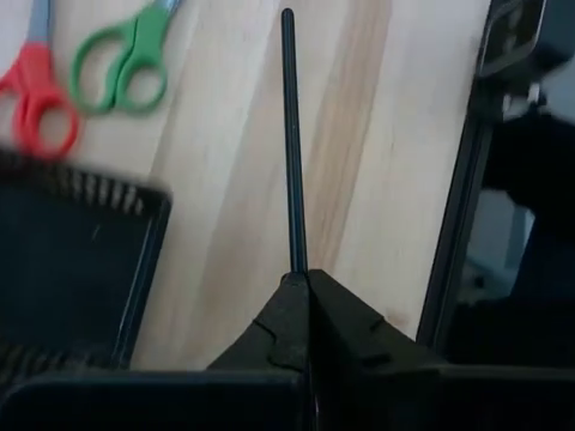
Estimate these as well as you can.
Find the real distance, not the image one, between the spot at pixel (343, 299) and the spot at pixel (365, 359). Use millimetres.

24 millimetres

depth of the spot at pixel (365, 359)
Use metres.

0.061 metres

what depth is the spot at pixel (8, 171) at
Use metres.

0.197 metres

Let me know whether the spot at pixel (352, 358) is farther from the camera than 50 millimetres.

yes

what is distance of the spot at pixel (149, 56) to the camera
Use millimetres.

229 millimetres

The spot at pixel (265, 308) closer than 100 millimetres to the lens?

yes

